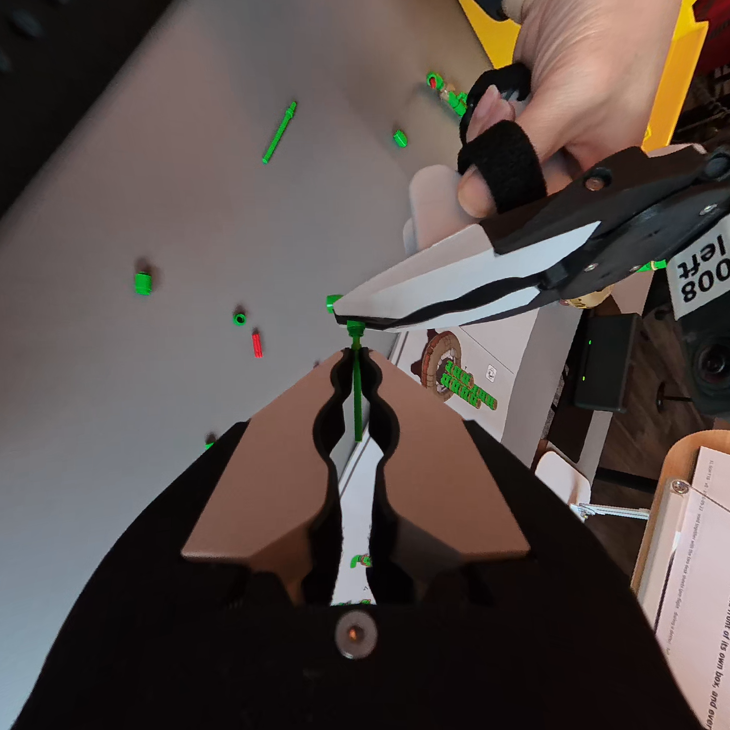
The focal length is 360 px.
For this image, determine the depth of the surface at <440, 162>. 0.335m
Distance, the surface at <440, 162> to the surface at <442, 201>? 0.217m
distance from camera to the surface at <546, 274>? 0.172m
How far off is the surface at <431, 483> from whoever took this picture? 0.076m
The surface at <231, 169> from the surface at <230, 553>, distance? 0.235m
How far from the camera would you say the surface at <231, 169> is? 0.230m
